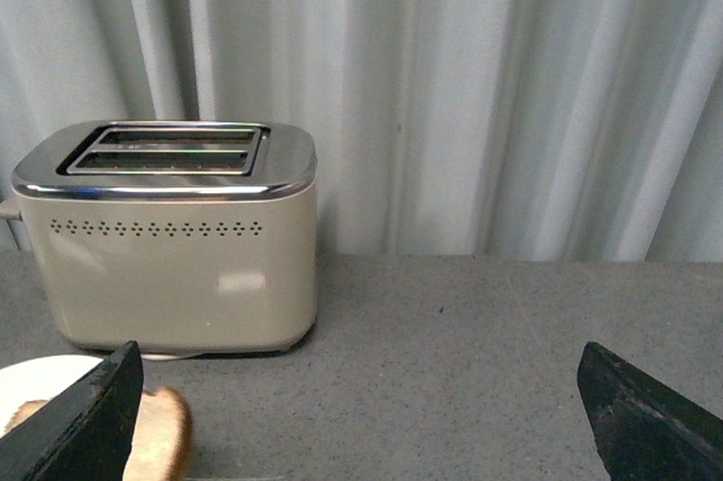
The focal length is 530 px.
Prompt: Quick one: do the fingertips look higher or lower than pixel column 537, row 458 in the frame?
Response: In the frame, the fingertips appear higher than pixel column 537, row 458.

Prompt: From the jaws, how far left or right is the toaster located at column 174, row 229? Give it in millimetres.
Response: That's 113 mm to the left.

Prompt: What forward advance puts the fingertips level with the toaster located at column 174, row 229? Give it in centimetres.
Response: 28.9 cm.

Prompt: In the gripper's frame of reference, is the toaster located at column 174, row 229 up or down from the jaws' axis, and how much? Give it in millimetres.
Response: You'd move 135 mm down.

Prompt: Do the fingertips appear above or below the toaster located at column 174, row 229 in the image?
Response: The fingertips appear below the toaster located at column 174, row 229 in the image.

